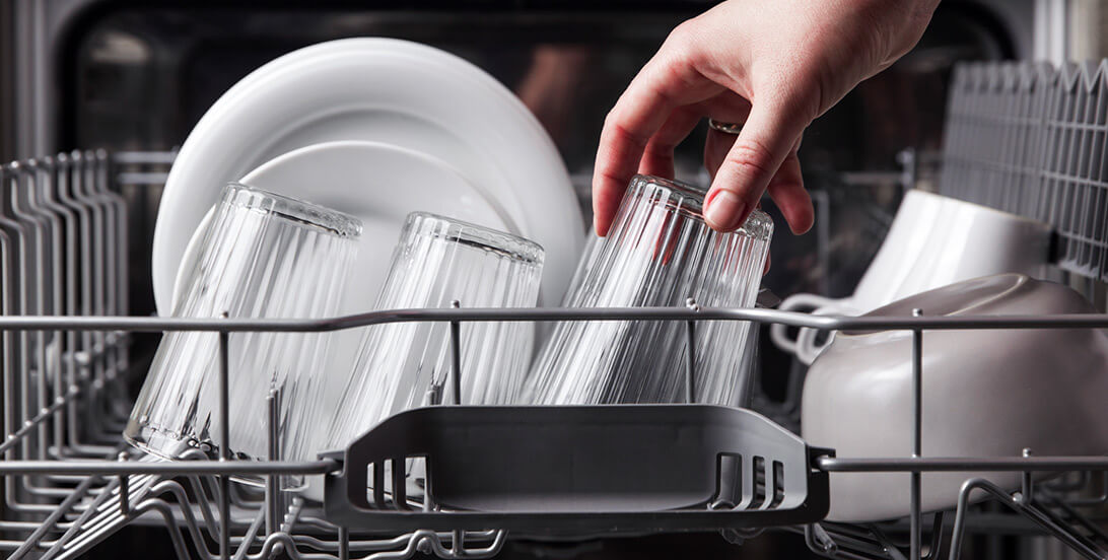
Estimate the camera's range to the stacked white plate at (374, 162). 25.9 in.
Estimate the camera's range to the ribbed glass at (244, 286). 22.4 in.
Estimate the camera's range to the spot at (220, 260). 22.5 in.
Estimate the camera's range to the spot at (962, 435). 21.9 in.
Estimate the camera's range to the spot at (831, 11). 23.1 in.
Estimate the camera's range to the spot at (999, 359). 21.9 in.
